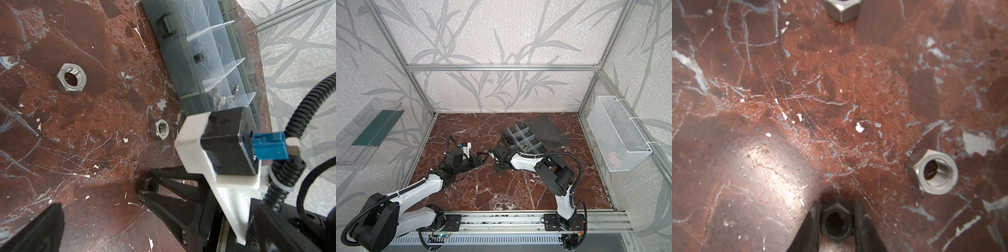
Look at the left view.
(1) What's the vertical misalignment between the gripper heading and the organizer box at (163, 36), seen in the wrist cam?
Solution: 5.3cm up.
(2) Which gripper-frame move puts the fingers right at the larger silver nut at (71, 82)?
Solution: 8.3cm to the left, 2.8cm up, 10.9cm forward.
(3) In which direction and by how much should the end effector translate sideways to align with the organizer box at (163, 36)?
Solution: 0.7cm to the right.
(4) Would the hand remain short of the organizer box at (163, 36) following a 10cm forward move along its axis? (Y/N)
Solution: Y.
